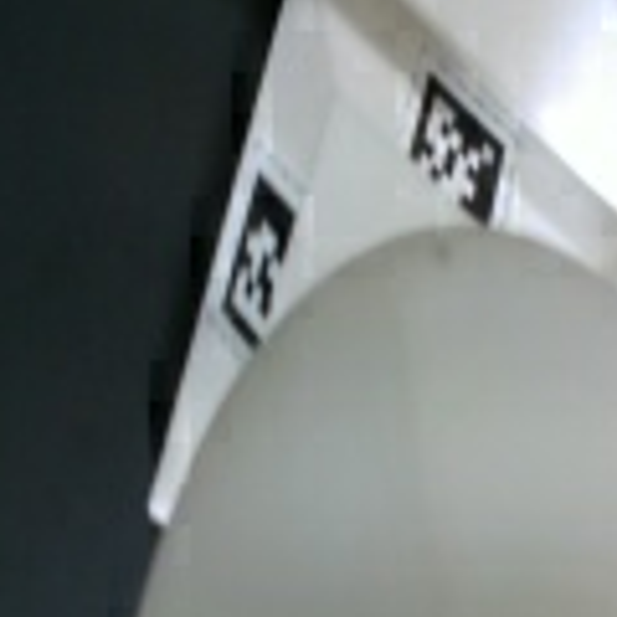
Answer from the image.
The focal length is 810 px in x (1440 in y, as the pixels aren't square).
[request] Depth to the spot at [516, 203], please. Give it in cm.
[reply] 18.4
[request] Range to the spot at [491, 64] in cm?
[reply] 16.5
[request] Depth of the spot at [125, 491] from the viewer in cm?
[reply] 20.8
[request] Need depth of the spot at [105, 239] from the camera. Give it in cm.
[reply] 20.2
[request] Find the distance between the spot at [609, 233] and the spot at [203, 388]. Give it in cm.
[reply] 9.6
